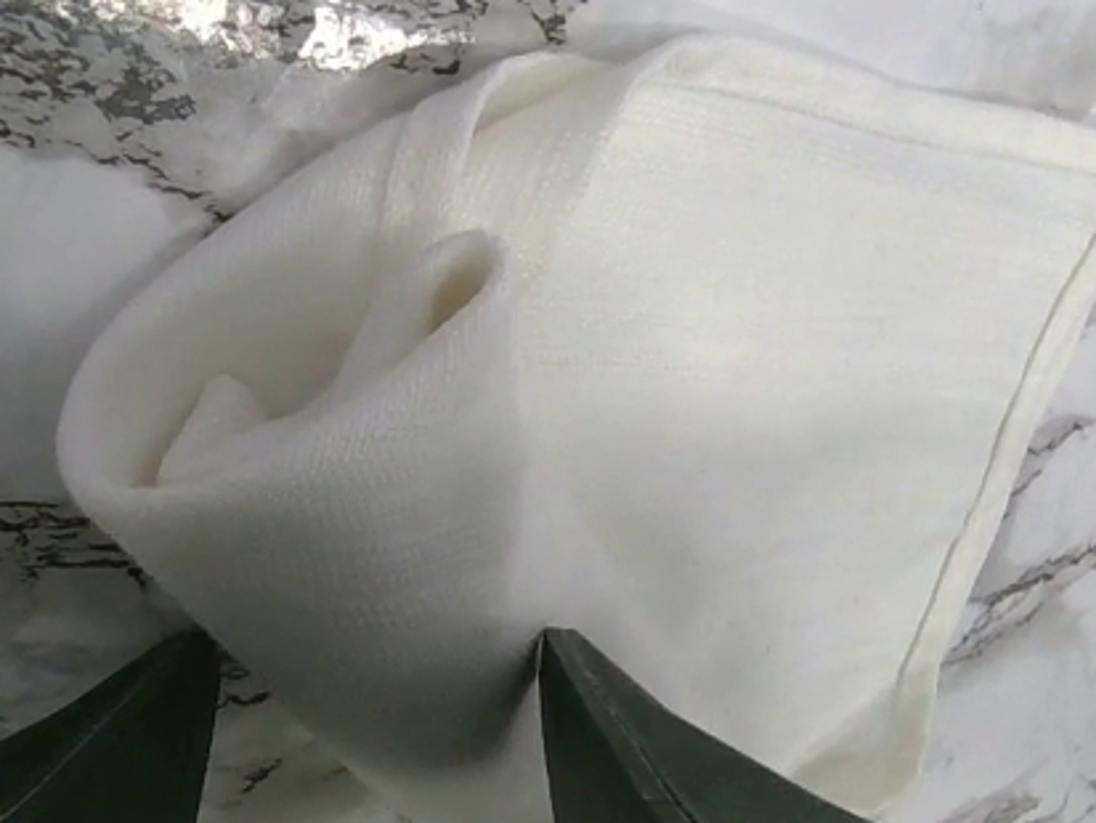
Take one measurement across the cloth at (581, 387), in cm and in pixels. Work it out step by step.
True size ≈ 12.7 cm
Opposite edges: (391, 799), (743, 41)
Size in the image = √((743 − 391)² + (799 − 41)²) = 836 px
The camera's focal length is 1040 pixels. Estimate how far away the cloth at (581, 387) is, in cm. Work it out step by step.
Distance = focal length × true size ÷ size in the image = 1040 × 12.7 ÷ 836 = 15.8 cm
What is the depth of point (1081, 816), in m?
0.42
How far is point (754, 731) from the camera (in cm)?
24.4
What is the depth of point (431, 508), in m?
0.13
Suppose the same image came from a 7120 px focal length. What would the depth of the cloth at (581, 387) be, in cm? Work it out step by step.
Distance = focal length × true size ÷ size in the image = 7120 × 12.7 ÷ 836 = 108.2 cm
